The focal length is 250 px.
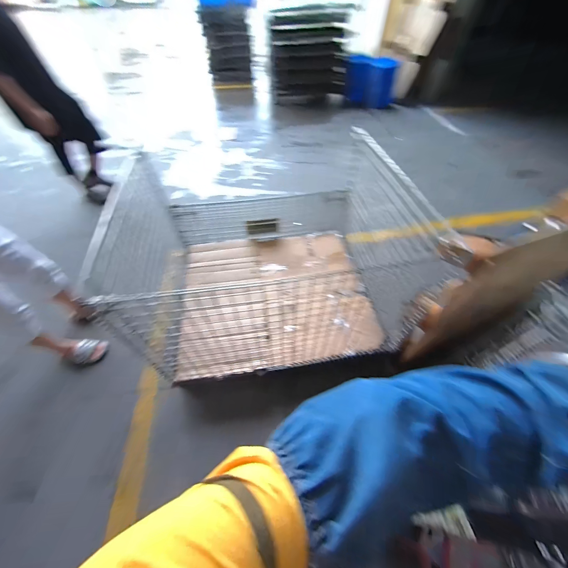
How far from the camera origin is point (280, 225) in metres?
1.917

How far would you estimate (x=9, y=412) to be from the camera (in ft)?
4.579

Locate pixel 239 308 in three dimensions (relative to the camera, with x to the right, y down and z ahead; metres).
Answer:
(-0.145, 0.080, 0.827)

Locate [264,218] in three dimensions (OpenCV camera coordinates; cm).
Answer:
(-15.1, -49.7, 188.9)

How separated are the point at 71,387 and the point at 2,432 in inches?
19.18

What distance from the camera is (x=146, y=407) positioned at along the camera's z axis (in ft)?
4.420

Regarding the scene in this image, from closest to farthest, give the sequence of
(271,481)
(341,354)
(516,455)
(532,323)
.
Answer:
(271,481), (516,455), (532,323), (341,354)

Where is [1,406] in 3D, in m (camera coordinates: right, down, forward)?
(-1.521, 0.656, 1.366)

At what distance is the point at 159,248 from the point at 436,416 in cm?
138.6

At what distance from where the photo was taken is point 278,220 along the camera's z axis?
6.221 feet

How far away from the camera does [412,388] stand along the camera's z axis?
238 millimetres

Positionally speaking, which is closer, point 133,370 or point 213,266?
point 133,370

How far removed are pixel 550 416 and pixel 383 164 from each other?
120.5 cm

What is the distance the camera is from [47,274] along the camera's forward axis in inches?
51.49

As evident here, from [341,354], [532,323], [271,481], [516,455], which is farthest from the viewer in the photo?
[341,354]

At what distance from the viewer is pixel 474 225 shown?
2.088 m

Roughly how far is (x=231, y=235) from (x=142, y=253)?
0.853 meters

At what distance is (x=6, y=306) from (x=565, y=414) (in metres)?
1.766

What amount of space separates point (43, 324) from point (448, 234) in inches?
78.45

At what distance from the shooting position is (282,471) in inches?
7.22

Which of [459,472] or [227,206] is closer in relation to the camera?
[459,472]

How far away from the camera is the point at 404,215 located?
3.723 feet

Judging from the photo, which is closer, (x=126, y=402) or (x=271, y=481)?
(x=271, y=481)
